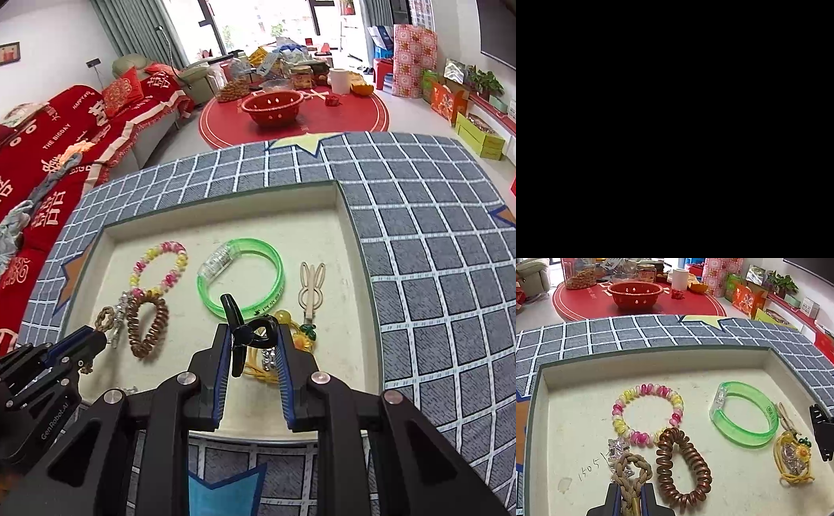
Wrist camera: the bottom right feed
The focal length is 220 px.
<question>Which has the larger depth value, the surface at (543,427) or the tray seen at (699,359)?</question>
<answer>The tray seen at (699,359).</answer>
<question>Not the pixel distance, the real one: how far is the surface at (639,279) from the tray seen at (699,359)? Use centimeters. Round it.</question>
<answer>87 cm.</answer>
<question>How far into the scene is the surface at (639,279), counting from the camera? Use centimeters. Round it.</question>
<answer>95 cm.</answer>
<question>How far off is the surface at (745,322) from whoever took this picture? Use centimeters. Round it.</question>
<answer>43 cm.</answer>
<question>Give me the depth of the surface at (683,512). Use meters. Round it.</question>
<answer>0.13 m.</answer>
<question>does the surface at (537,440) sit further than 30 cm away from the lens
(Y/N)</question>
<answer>N.</answer>
